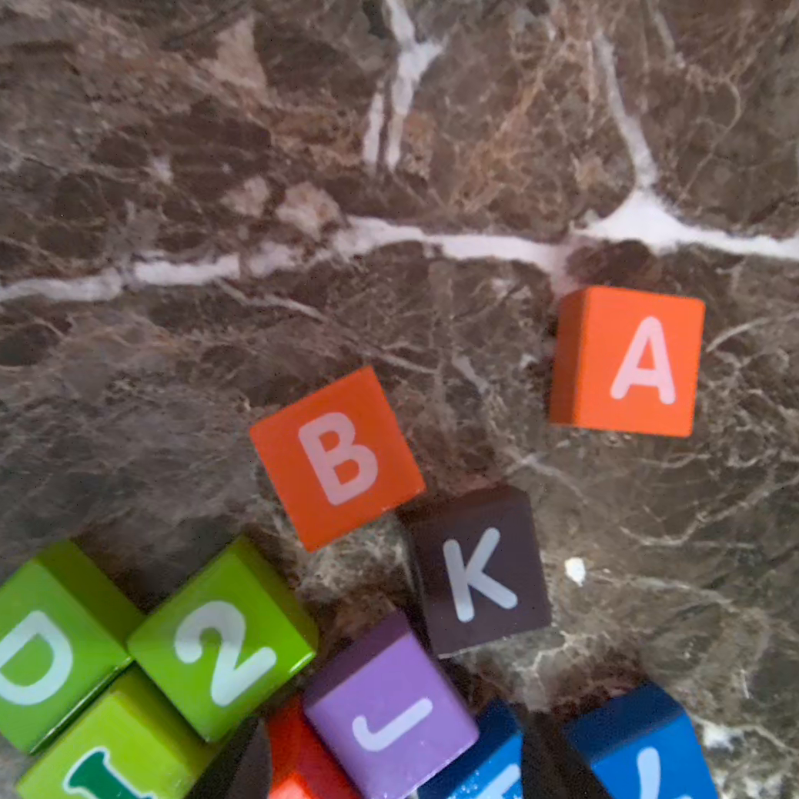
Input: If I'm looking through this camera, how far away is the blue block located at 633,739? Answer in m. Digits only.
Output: 0.124
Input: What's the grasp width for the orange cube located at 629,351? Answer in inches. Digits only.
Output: 1.3
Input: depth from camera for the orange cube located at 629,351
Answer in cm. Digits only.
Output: 11.8
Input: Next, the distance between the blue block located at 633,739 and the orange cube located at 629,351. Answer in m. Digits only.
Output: 0.086
